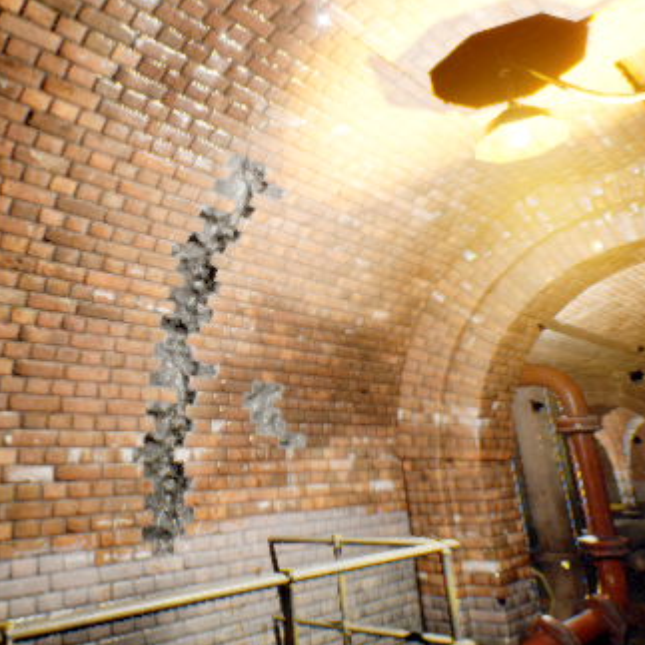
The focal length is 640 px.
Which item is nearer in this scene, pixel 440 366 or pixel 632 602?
pixel 440 366

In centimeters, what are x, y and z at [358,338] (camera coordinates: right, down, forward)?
(25, 12, 562)

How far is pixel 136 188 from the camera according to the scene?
3.45 metres

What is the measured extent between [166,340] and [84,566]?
1.39m

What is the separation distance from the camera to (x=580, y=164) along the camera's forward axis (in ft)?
17.0

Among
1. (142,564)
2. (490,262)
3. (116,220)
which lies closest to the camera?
(116,220)

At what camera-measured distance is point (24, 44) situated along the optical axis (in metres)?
2.60

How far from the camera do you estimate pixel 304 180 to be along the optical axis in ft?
14.0

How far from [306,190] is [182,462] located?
6.50ft

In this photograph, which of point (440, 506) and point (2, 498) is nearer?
point (2, 498)

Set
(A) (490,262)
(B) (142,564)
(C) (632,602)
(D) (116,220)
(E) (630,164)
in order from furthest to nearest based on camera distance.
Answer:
(C) (632,602), (A) (490,262), (E) (630,164), (B) (142,564), (D) (116,220)

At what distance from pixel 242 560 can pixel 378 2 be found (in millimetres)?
3509

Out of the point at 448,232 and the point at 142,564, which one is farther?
the point at 448,232

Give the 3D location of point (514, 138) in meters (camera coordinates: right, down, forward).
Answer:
(0.98, -1.00, 3.61)

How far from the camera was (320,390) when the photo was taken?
533cm

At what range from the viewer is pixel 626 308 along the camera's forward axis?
35.2 feet

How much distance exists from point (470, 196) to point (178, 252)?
104 inches

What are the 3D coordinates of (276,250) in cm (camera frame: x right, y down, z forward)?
(-35, -52, 449)

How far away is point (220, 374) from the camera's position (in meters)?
4.43

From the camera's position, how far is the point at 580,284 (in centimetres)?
610

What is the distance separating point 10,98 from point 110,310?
4.45ft

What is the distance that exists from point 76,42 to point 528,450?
15.7 metres

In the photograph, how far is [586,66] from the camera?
3890mm
